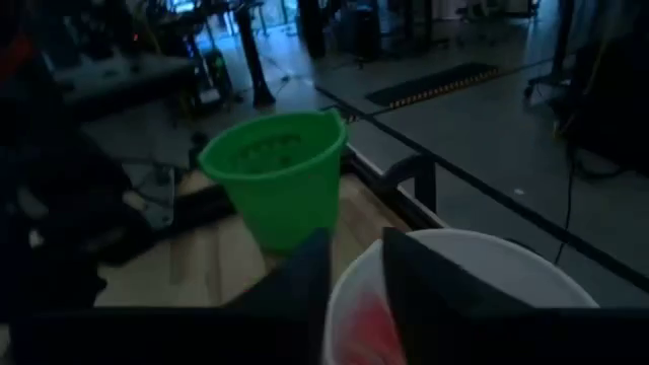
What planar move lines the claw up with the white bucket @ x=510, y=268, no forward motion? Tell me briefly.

Move 10.9 cm to the right and 7.0 cm down to align with the white bucket @ x=510, y=268.

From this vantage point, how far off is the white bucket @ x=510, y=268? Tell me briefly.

21.4 cm from the camera.

